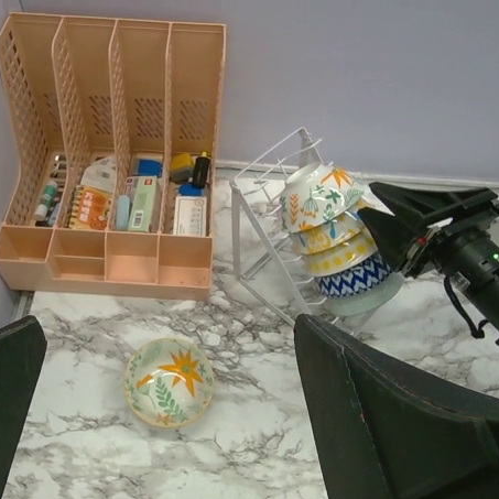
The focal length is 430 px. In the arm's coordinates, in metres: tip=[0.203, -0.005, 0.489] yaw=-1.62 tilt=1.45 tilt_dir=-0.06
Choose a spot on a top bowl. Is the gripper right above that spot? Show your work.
Top bowl: at (319, 192)
Spot straight below the gripper: (176, 487)
Error right in the image ≈ 0.175 m
Error up in the image ≈ 0.301 m
Image right, in the arm's axes = (cos(yaw), sin(yaw)) = (cos(-1.62), sin(-1.62)) = (-0.049, -0.999)
Image up, in the arm's axes = (-sin(yaw), cos(yaw)) = (0.999, -0.049)
Move = error right × image right + error up × image up = 0.175 × (-0.049, -0.999) + 0.301 × (0.999, -0.049) = (0.292, -0.190) m
Target = tip + move = (0.203, -0.005) + (0.292, -0.190) = (0.495, -0.195) m
Distance to move = √(0.292² + (-0.190)²) = 0.348 m
Lined up (within 0.02 m)? 0.348 ≥ 0.02, so no
